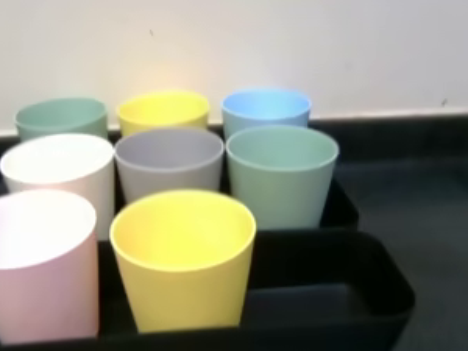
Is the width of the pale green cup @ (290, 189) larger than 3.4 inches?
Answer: no
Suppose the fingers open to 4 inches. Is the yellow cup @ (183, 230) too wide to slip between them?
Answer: no
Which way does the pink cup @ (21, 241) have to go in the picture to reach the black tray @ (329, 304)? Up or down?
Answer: down
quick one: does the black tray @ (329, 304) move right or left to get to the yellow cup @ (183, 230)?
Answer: left
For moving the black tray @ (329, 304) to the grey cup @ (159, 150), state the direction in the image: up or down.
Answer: up
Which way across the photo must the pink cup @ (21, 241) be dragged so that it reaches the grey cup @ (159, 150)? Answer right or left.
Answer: right
